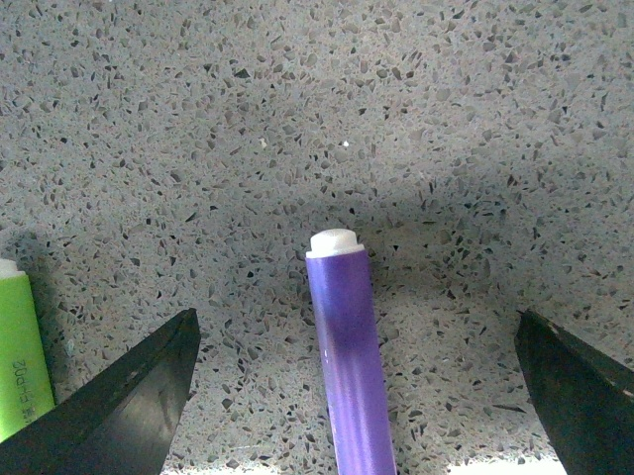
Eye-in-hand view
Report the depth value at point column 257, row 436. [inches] About 4.3in.
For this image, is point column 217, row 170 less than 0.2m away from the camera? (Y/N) Y
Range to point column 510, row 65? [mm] I'd say 101mm.
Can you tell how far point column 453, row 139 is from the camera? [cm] Roughly 10.3cm from the viewpoint.
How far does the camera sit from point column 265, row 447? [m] Estimated at 0.110m.
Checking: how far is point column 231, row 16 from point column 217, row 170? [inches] Straight line: 1.7in.
